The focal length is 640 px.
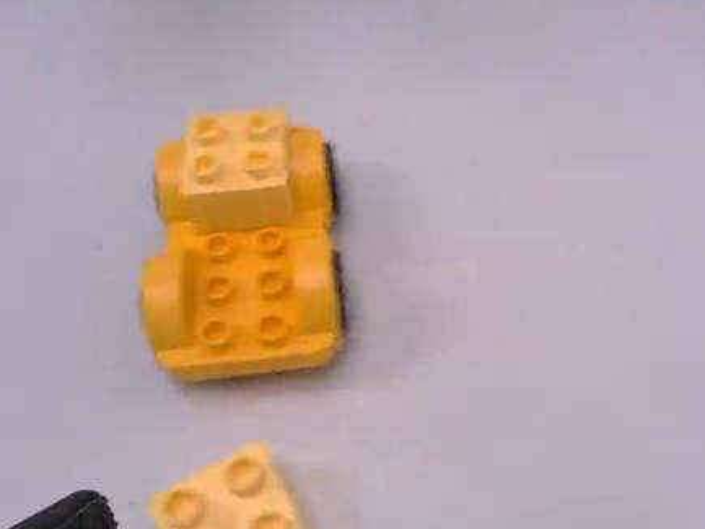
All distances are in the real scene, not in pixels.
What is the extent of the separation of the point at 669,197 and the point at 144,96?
0.725ft

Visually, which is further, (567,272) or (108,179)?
(108,179)

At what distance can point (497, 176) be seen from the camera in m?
0.247

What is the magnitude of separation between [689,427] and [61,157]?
250 mm

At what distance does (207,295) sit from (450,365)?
7.7cm

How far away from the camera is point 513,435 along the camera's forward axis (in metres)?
0.186

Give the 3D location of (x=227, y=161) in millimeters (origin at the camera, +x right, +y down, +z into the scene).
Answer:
(-38, -32, 205)

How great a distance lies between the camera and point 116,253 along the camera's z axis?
23.6 cm

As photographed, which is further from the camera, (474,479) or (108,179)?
(108,179)

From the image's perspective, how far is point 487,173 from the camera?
0.815ft

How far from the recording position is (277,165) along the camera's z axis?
20.2 cm

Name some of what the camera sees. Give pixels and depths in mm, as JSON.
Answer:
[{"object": "car", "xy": [245, 292], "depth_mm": 197}]

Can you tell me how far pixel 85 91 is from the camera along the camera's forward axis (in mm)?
289

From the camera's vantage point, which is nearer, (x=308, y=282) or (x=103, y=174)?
(x=308, y=282)

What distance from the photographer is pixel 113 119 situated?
10.94 inches

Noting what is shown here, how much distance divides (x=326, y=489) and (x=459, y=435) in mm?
42

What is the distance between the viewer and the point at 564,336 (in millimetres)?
204

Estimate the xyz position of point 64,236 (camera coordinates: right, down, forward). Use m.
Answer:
(-0.104, -0.010, 0.242)
